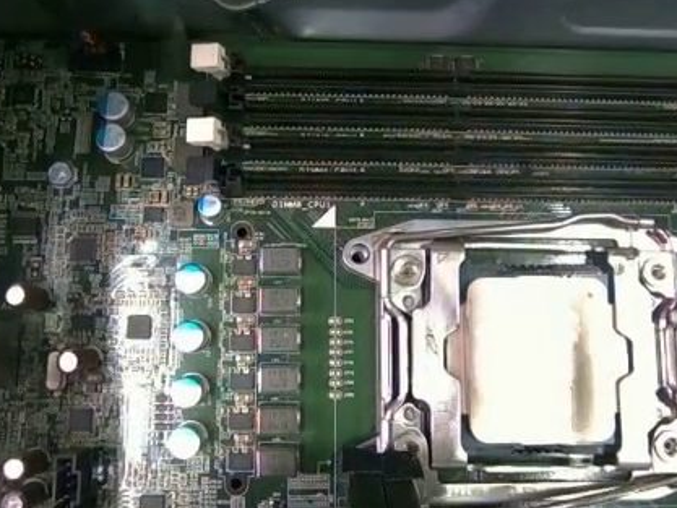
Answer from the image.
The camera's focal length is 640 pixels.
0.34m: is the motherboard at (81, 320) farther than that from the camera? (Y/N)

N

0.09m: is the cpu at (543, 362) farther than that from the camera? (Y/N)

Y

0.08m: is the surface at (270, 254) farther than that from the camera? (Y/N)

Y

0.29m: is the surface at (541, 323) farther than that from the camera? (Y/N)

N

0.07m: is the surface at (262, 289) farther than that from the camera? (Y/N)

Y

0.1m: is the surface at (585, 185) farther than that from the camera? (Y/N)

Y

